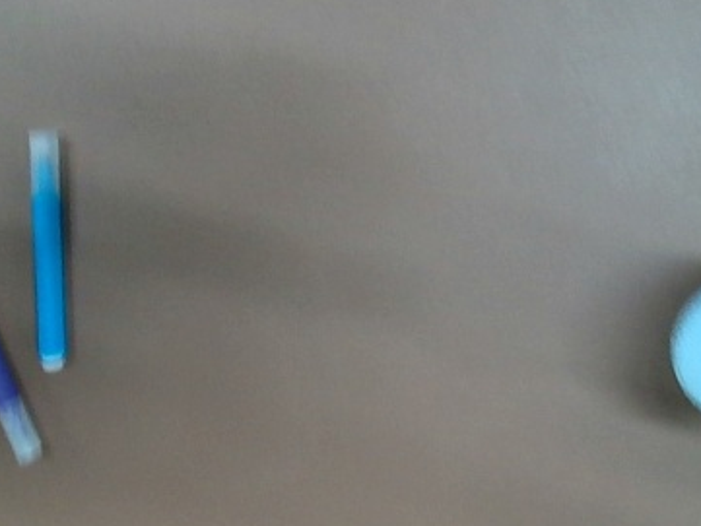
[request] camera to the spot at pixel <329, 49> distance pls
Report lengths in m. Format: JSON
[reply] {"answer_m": 0.38}
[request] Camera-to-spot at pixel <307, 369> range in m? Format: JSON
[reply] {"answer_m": 0.42}
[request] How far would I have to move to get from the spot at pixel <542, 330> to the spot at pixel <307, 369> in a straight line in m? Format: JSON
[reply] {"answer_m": 0.13}
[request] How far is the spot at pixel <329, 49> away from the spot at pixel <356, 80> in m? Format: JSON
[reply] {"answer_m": 0.02}
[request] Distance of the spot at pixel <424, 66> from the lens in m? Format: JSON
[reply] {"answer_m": 0.38}
